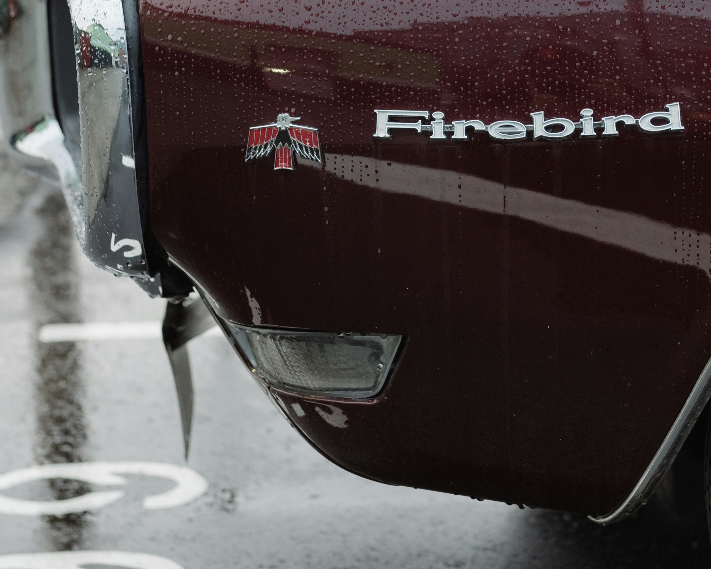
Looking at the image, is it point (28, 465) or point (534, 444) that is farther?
point (28, 465)

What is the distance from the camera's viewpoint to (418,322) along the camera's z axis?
4.97 ft

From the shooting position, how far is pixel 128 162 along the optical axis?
1.56 metres

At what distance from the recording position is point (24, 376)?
3.62 metres

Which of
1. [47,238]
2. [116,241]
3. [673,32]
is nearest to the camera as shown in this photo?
[673,32]

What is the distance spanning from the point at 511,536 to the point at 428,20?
1.41m

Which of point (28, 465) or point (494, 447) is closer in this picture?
point (494, 447)

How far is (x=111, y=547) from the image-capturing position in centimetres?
262

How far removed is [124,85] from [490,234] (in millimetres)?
465

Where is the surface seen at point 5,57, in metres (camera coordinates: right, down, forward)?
(-0.62, -0.41, 2.36)

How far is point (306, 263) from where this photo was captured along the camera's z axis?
4.98ft

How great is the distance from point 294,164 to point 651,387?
1.59 feet

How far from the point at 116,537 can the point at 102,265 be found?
1.14m

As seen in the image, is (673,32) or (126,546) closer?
(673,32)

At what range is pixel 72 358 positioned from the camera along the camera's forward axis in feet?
12.4

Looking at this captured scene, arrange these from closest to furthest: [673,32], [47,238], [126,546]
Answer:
[673,32], [126,546], [47,238]

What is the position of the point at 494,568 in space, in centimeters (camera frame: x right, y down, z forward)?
(26, 53, 245)

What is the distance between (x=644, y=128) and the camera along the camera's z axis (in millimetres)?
1394

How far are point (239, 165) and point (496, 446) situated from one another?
453 millimetres

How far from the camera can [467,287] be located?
58.5 inches

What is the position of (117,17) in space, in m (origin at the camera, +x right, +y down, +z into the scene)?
(-0.28, -0.32, 1.55)

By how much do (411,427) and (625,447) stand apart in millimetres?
256

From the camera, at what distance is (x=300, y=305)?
5.06 feet
